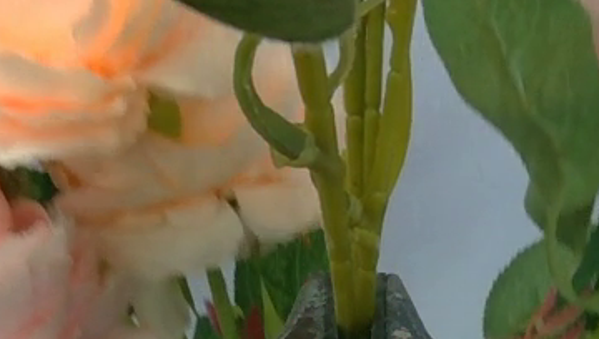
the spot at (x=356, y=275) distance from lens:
5 in
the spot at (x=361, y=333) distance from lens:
4 in
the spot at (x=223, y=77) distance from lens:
5 in
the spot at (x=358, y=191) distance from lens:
5 in
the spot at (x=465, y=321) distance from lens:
17 in
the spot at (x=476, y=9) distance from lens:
5 in
